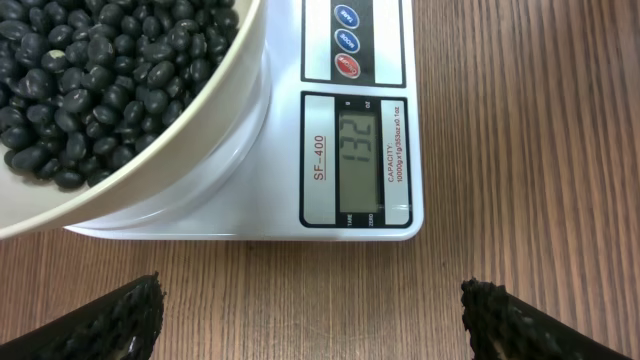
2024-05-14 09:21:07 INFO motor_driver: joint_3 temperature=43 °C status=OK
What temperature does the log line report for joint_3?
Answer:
The log reports a temperature of 43 °C for joint_3.
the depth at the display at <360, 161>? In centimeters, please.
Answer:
16.1cm
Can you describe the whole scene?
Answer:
A white digital scale rests on a brown wood-grain surface, holding a pale bowl filled with shiny black beans. The scale has a small control panel with blue and red buttons and a digital readout. Two dark gripper fingers reach in from the bottom corners of the view.
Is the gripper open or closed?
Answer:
It is open.
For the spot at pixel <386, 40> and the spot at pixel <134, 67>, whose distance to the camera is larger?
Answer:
the spot at pixel <386, 40>
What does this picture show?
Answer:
A bowl of black beans sits on a white digital kitchen scale on a wooden surface, with dark gripper fingers at the bottom edge.
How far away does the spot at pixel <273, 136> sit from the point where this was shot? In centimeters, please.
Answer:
15.8cm
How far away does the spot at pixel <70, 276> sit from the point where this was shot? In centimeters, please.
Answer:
16.8cm
